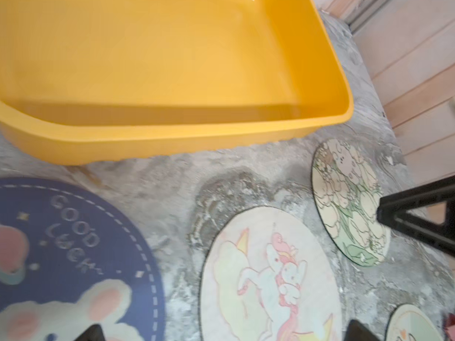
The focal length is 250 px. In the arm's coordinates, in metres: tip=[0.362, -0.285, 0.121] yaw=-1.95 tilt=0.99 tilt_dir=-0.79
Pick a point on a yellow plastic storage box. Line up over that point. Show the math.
Yellow plastic storage box: pixel (111, 63)
Where the gripper would land: (149, 318)
Error right in the image ≈ -0.057 m
Error up in the image ≈ 0.192 m
Image right, in the arm's axes = (cos(yaw), sin(yaw)) = (cos(-1.95), sin(-1.95)) = (-0.370, -0.929)
Image up, in the arm's axes = (-sin(yaw), cos(yaw)) = (0.929, -0.370)
Move = error right × image right + error up × image up = -0.057 × (-0.370, -0.929) + 0.192 × (0.929, -0.370) = (0.199, -0.018) m
Goal = tip + move = (0.362, -0.285) + (0.199, -0.018) = (0.561, -0.303) m
Length of the move = √(0.199² + (-0.018)²) = 0.200 m
Lined up before the move (within 0.02 m)? 0.200 ≥ 0.02, so no
